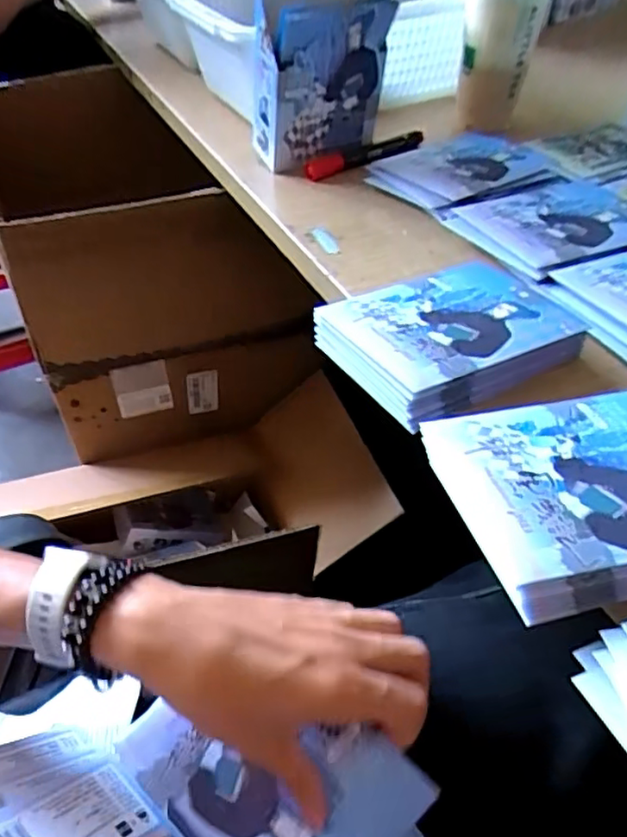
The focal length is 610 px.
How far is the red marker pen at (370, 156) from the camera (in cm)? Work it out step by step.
Opposite edges: (303, 174), (422, 134)
Real span across the view ≈ 12.9 cm
Span in the image = √((422 - 303)² + (174 - 134)²) = 126 px
Depth = focal length · real span / span in the image = 610 · 12.9 / 126 = 62.5 cm
